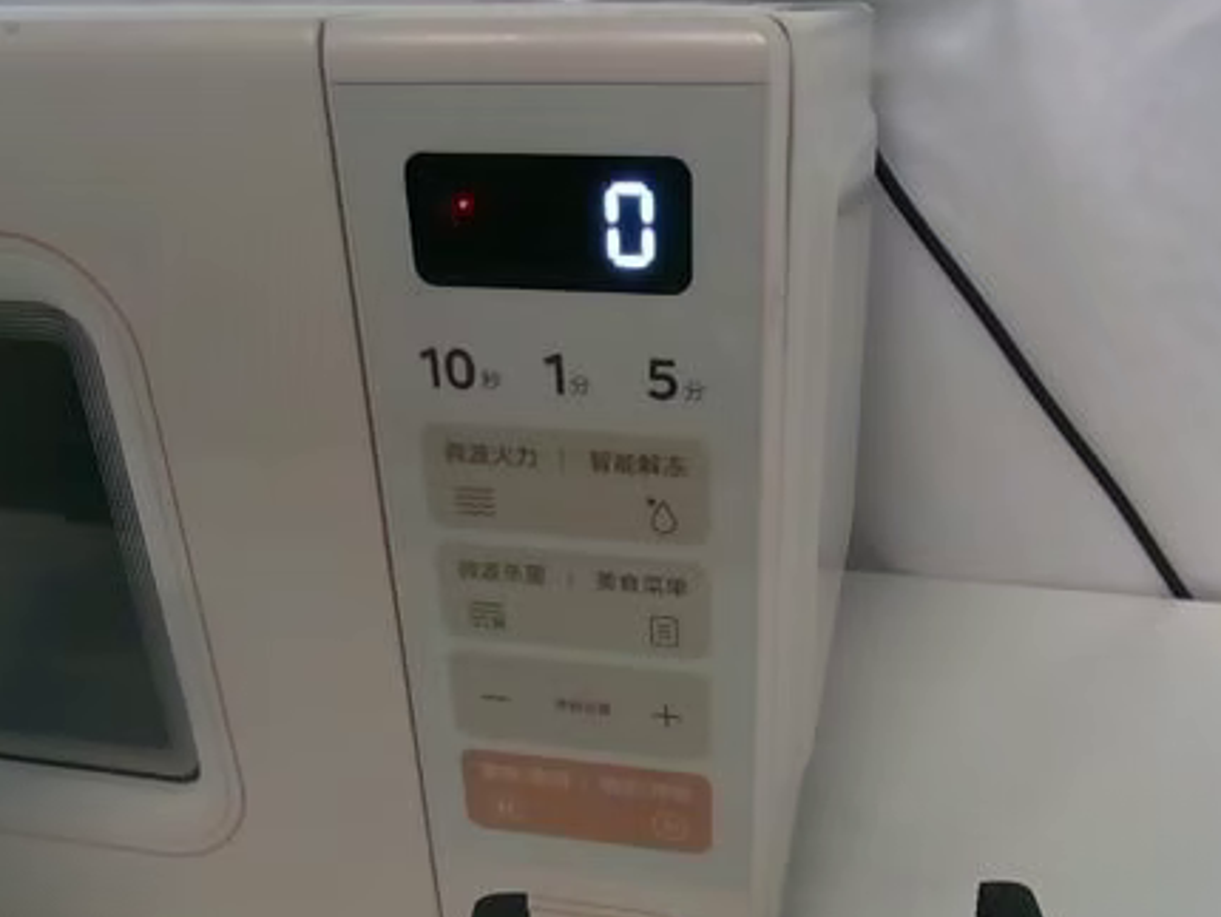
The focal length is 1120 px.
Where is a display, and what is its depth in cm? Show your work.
Pixel: (504, 220)
Edge pixels: (408, 219), (687, 226)
Size in the image = √((687 − 408)² + (226 − 219)²) = 279 px
Physical size ≈ 5.1 cm
Distance = focal length × physical size / size in the image = 1120 × 5.1 / 279 = 20.5 cm
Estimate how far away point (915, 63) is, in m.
0.441
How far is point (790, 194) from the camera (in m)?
0.193
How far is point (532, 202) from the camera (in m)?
0.198
